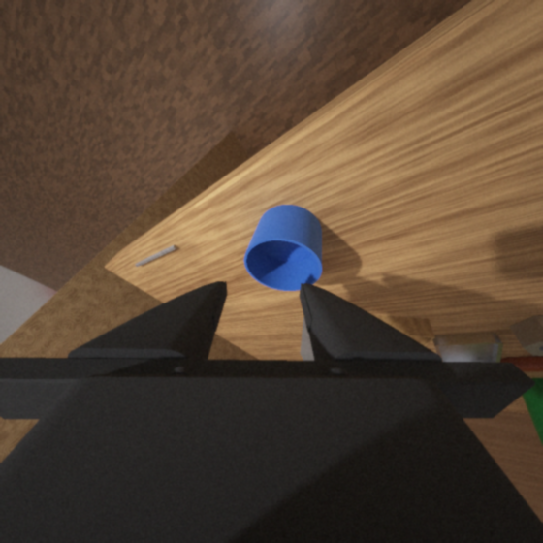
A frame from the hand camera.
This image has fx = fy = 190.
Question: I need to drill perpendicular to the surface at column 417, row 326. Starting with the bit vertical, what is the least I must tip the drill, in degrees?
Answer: 90

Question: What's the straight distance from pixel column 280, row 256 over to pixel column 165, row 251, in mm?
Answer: 118

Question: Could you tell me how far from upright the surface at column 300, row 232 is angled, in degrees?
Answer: 1

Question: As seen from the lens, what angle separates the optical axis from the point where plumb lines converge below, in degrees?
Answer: 51

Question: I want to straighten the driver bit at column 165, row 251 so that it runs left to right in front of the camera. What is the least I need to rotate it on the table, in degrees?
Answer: 32

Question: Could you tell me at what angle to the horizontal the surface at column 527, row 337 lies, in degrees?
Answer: 90

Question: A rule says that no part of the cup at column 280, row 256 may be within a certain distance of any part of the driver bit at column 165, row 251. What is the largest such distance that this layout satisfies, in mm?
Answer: 87

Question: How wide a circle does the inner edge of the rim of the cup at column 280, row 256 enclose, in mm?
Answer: 48

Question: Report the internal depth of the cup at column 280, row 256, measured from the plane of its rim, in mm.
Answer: 28

